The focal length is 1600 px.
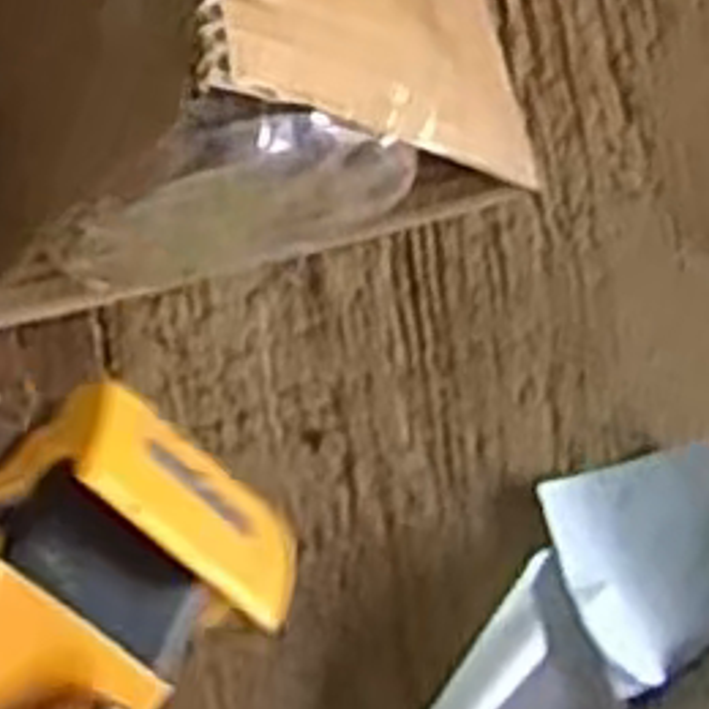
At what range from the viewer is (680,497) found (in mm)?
562

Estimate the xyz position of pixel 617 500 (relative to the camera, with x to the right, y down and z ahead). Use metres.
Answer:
(0.092, 0.051, 0.562)

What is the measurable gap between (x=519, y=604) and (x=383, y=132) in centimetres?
16.9

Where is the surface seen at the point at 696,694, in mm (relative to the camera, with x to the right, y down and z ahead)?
(116, 115, 547)

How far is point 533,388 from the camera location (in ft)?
1.880

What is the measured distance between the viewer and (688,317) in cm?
57.9

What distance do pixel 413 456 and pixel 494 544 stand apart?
42 mm

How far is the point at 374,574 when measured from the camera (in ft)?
1.834

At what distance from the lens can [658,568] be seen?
55.6cm

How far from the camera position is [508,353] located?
1.890 feet

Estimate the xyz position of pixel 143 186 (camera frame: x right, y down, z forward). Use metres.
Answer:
(-0.062, -0.049, 0.465)

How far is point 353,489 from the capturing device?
1.845 feet

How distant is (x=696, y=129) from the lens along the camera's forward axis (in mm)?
594

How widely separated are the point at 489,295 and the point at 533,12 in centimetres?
11.1

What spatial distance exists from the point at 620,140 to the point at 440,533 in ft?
0.524

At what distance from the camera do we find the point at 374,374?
1.881 feet
